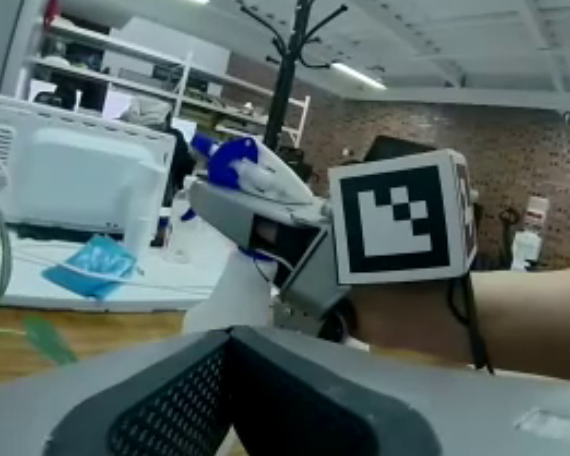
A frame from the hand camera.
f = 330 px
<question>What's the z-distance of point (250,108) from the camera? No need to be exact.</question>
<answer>142 inches.</answer>
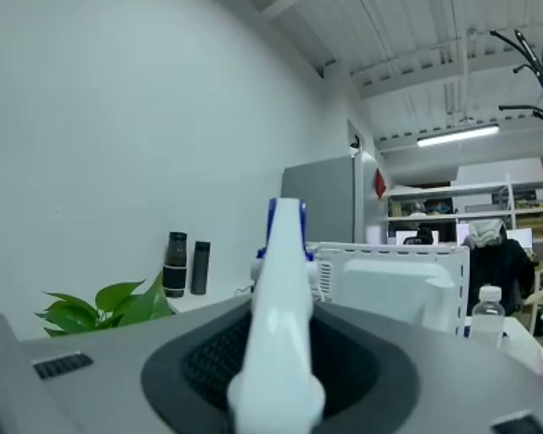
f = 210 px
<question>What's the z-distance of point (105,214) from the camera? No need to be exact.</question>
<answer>26 inches.</answer>
